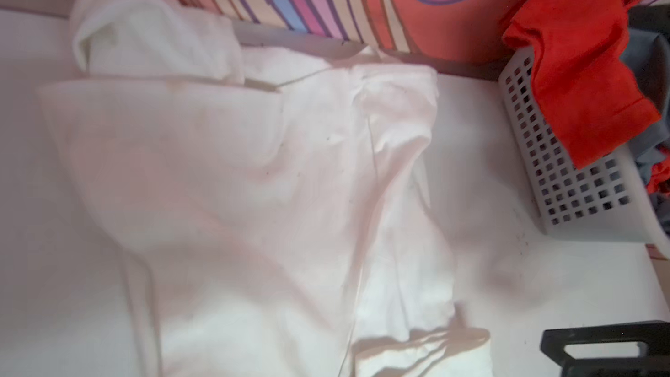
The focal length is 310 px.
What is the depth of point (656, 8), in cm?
35.7
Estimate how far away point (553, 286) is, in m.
0.33
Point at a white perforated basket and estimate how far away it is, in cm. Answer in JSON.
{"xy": [594, 203], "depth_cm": 27.8}
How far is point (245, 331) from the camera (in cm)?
17.4
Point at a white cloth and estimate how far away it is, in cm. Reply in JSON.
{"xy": [259, 186], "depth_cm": 19.7}
